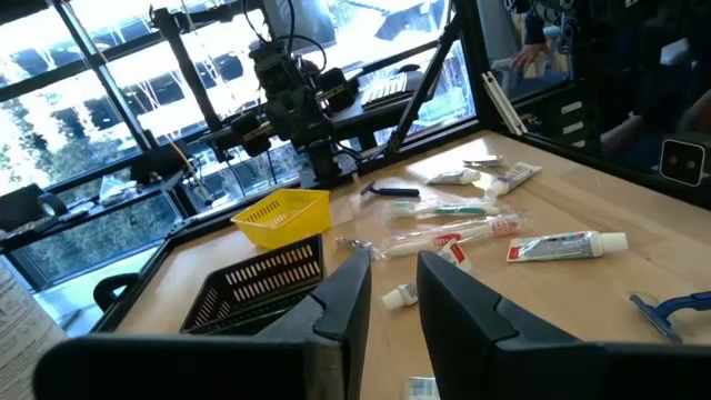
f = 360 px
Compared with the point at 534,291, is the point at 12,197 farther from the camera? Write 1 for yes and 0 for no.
1
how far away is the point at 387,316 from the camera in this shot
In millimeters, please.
359
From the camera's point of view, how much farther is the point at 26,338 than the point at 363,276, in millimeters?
203
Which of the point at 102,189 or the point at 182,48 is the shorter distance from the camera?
point at 182,48
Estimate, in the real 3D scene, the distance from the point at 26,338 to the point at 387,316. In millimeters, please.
306
